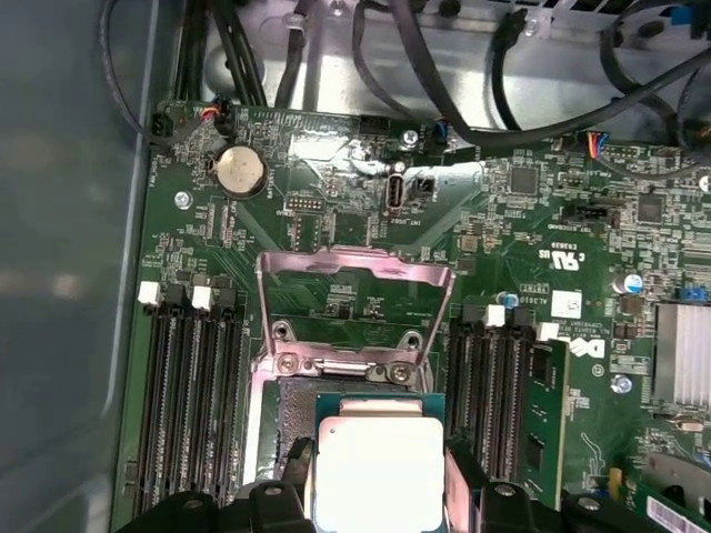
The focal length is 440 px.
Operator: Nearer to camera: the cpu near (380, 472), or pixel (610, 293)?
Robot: Should be the cpu near (380, 472).
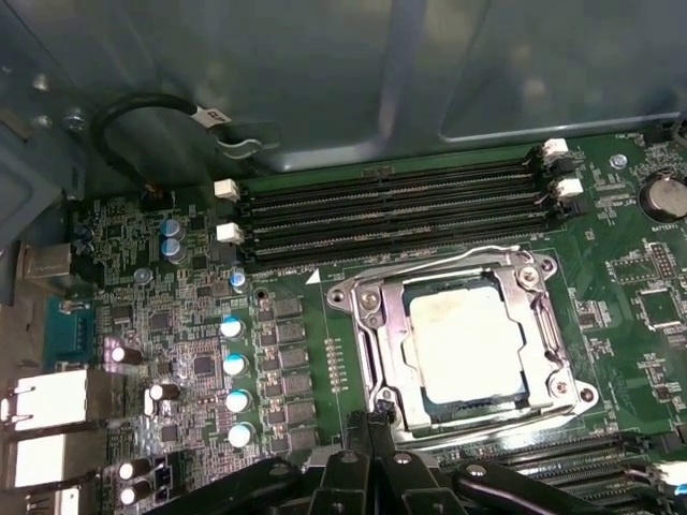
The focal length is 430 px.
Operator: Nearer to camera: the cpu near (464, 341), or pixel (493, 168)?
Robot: Should be the cpu near (464, 341).
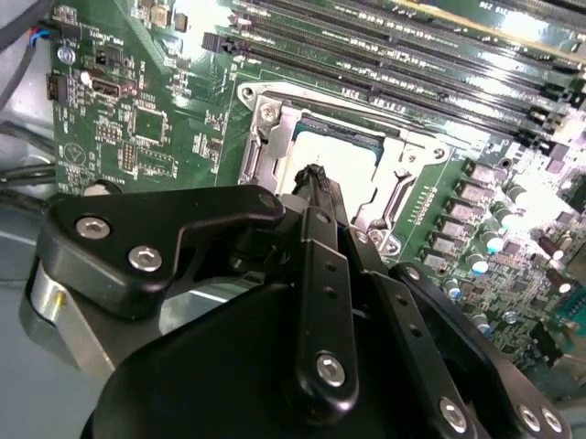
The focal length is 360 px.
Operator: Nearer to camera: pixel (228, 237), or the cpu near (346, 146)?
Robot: Should be pixel (228, 237).
